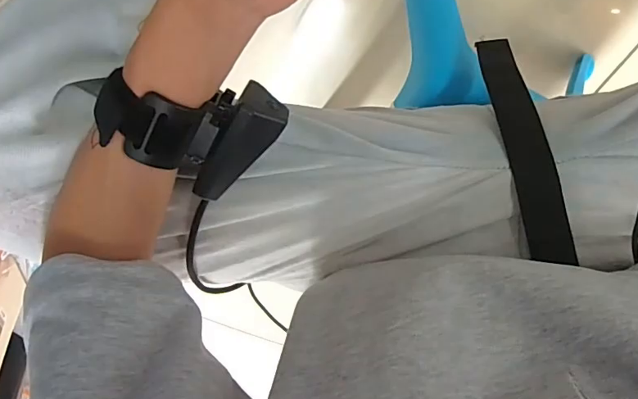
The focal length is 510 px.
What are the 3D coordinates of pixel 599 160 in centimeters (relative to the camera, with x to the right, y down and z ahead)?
(19.5, -2.5, 31.4)

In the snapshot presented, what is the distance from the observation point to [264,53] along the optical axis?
73.8cm

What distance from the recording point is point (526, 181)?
0.329m

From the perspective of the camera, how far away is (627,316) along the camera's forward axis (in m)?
0.206

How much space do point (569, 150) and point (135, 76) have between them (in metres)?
0.284

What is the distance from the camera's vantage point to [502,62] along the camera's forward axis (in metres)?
0.404

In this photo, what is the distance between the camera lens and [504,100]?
14.24 inches

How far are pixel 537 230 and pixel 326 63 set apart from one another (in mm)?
489

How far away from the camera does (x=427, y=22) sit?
20.82 inches

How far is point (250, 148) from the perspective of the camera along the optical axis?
0.281 metres

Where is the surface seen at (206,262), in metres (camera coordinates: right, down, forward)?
(-0.080, 0.044, 0.350)

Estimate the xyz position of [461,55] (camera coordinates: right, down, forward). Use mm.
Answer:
(141, -145, 480)

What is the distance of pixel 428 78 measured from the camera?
0.482 m

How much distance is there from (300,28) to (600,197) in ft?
1.689

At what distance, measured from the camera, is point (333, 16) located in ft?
2.276
